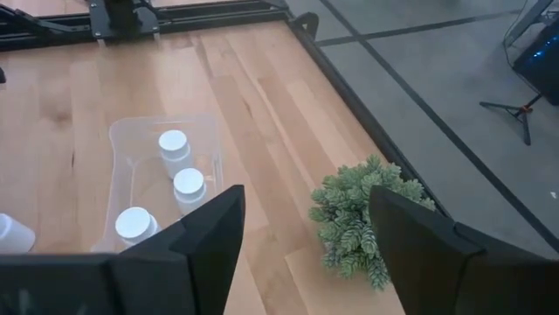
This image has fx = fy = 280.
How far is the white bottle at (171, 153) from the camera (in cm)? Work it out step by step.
Real span ≈ 3.9 cm
Opposite edges: (161, 157), (189, 147)
Apparent span = √((189 - 161)² + (157 - 147)²) = 30 px
Depth = focal length · real span / apparent span = 280 · 3.9 / 30 = 36.4 cm
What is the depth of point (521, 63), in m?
2.29
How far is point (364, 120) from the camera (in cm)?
53.6
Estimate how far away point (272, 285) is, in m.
0.36
